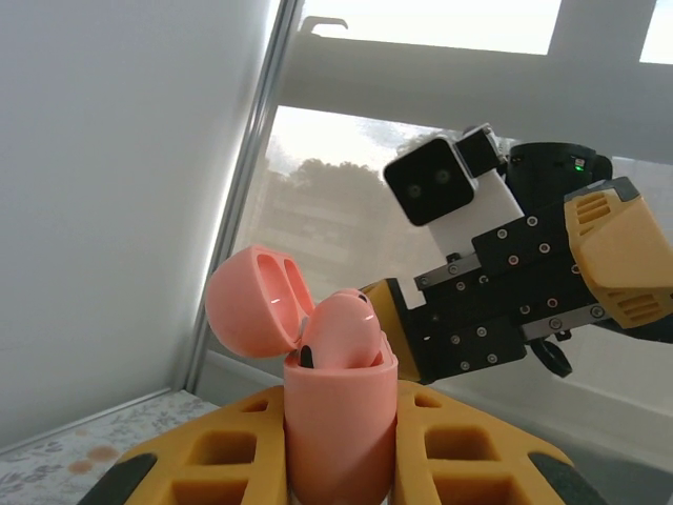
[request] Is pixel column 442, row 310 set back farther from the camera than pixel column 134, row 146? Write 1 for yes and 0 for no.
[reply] 0
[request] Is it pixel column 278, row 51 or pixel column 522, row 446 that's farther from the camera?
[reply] That's pixel column 278, row 51.
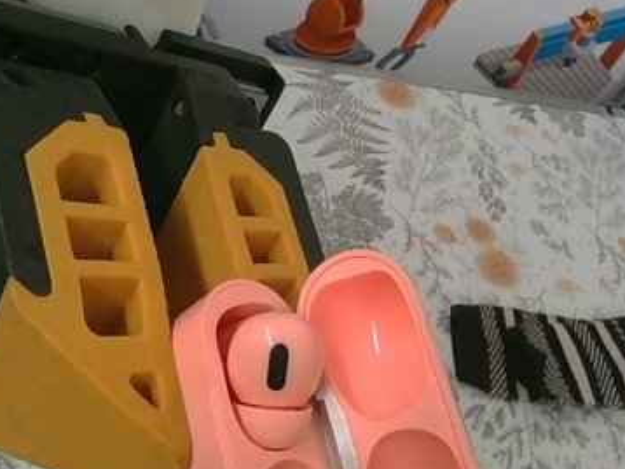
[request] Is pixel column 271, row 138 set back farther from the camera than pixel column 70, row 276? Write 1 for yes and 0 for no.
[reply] 1
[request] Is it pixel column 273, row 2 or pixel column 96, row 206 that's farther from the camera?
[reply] That's pixel column 273, row 2.
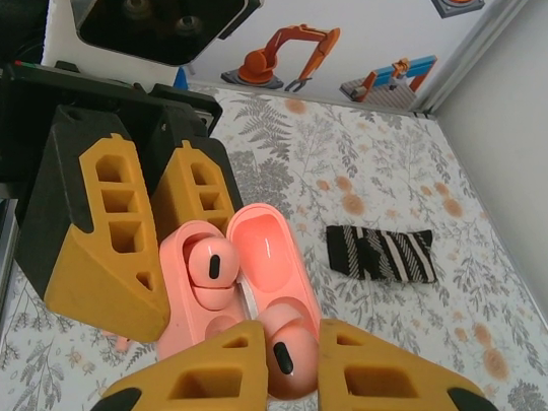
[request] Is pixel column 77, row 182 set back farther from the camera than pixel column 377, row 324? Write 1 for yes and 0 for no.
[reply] 0
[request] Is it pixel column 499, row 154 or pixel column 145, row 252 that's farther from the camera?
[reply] That's pixel column 499, row 154.
